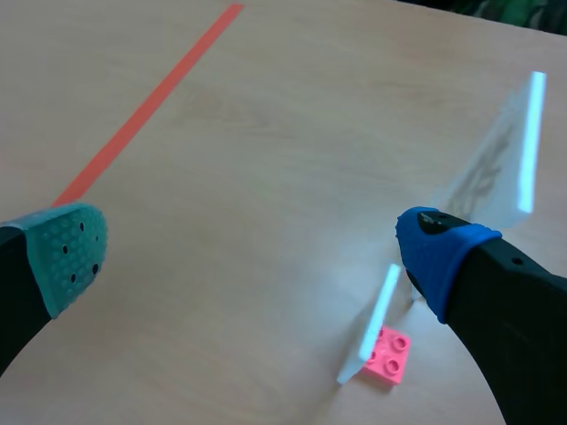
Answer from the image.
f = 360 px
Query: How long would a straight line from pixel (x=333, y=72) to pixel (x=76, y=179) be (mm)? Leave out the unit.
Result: 304
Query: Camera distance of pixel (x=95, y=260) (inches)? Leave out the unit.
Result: 4.0
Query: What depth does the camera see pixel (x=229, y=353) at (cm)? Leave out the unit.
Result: 26.6
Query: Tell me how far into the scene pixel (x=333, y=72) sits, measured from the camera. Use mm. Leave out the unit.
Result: 422
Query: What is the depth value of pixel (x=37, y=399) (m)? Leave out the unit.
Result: 0.252
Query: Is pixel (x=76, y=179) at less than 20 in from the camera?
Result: Yes
